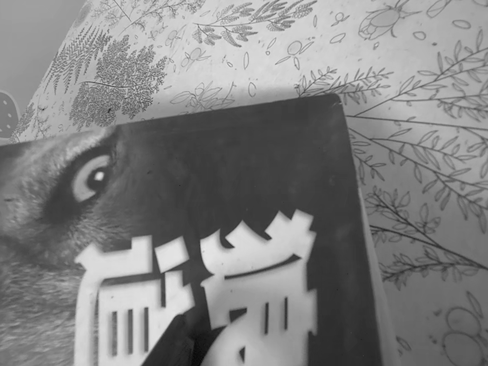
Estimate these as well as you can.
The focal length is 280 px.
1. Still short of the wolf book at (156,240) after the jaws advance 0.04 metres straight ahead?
no
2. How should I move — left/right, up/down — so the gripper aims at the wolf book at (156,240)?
left 0.035 metres; up 0.015 metres
